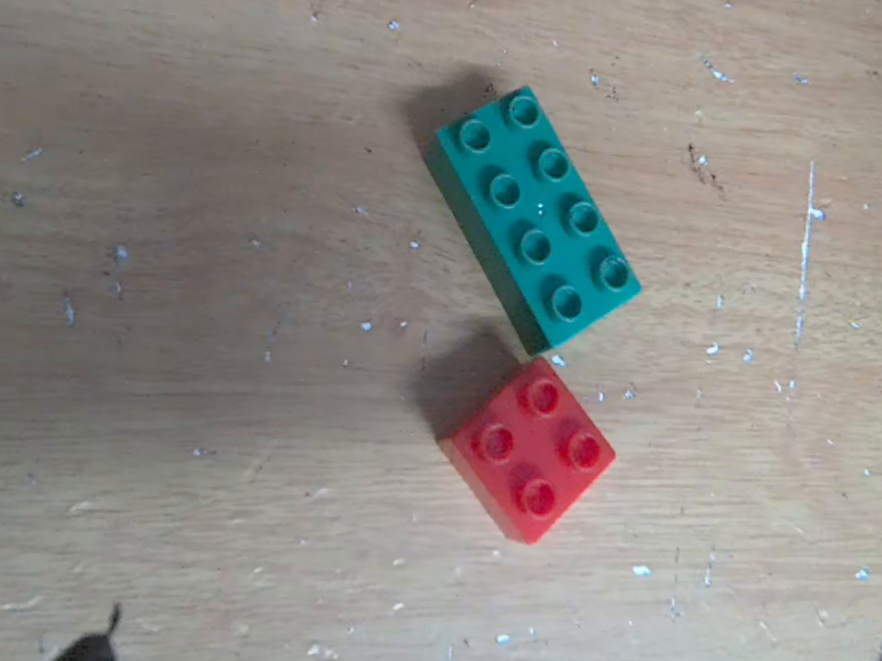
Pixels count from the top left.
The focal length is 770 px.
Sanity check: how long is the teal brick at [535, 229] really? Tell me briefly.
It's about 6.3 centimetres long.
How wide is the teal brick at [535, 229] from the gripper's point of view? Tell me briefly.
The teal brick at [535, 229]: about 3.6 centimetres.
